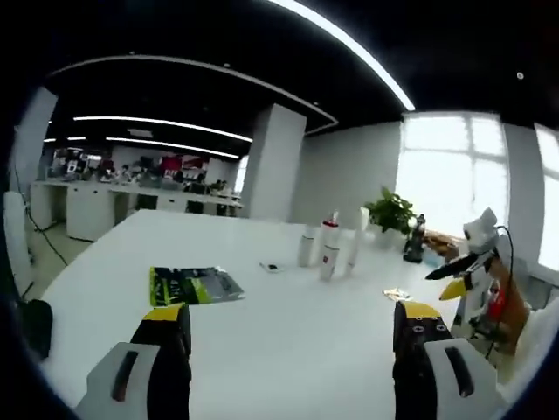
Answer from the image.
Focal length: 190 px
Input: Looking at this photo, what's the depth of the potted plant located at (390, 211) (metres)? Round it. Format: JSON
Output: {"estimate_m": 0.97}
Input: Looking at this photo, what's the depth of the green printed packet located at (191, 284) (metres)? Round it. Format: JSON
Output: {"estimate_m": 0.28}
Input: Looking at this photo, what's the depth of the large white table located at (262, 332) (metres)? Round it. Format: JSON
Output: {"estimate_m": 0.21}
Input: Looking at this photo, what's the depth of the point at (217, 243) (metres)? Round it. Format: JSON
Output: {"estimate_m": 0.56}
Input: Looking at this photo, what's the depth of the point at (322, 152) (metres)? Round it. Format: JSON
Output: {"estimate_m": 3.53}
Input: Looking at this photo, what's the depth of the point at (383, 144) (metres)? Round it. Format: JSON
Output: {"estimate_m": 2.45}
